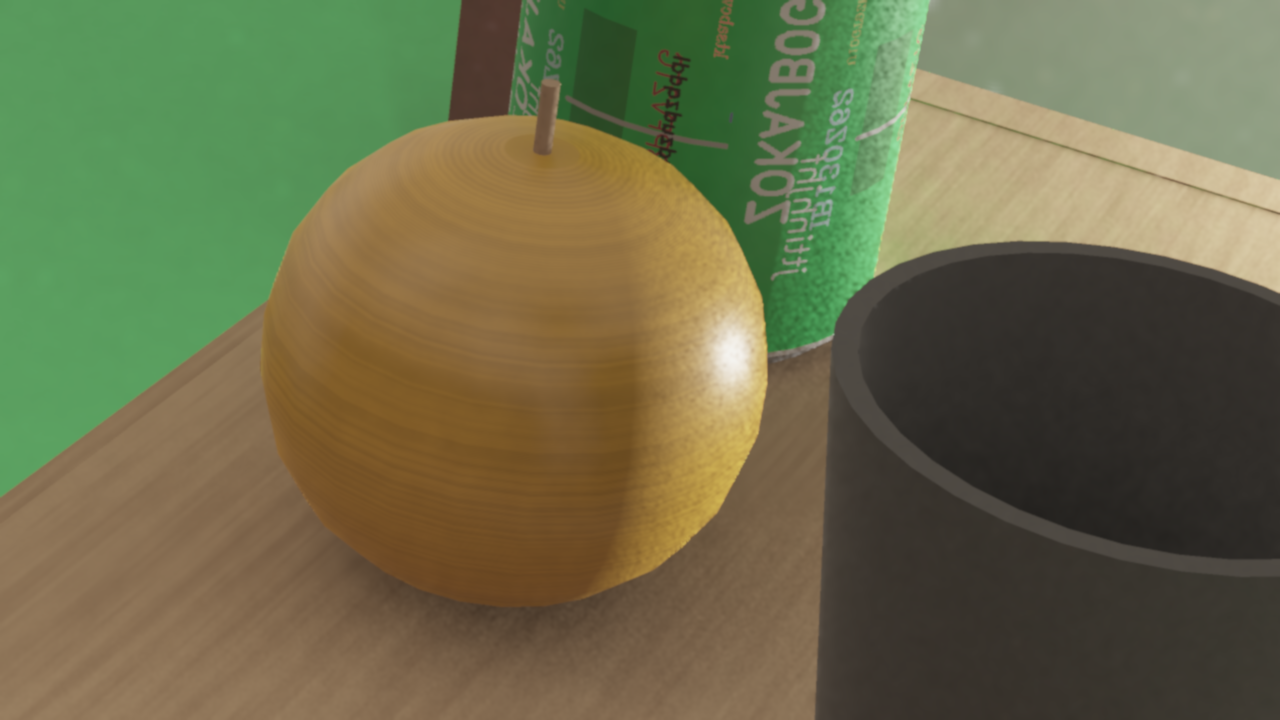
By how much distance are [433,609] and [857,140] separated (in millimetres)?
109

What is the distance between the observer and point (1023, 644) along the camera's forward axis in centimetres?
29.2

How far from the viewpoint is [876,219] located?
47.0 cm

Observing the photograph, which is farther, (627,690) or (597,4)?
(597,4)

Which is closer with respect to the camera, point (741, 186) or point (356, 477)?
point (356, 477)

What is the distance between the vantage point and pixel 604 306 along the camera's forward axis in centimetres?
36.5

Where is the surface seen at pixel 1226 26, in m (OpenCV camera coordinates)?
(0.662, -0.376, 3.181)

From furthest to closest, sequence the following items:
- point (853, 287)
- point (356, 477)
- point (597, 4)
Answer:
point (853, 287)
point (597, 4)
point (356, 477)

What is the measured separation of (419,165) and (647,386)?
0.144 feet

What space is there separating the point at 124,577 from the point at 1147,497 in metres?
0.143

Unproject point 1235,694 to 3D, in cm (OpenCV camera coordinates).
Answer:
(6.2, 3.5, 29.3)

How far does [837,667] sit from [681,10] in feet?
0.473

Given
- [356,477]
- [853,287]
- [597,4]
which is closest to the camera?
[356,477]

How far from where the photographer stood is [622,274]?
14.47 inches

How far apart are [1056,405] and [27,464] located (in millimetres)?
2440

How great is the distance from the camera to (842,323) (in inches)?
12.46

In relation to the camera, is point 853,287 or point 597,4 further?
point 853,287

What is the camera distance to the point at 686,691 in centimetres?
39.0

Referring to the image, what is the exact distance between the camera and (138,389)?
2.843m

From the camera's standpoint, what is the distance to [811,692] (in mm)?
394

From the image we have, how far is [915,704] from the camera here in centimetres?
30.6

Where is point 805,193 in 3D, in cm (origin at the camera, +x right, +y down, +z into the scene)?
(2.6, -2.7, 45.1)
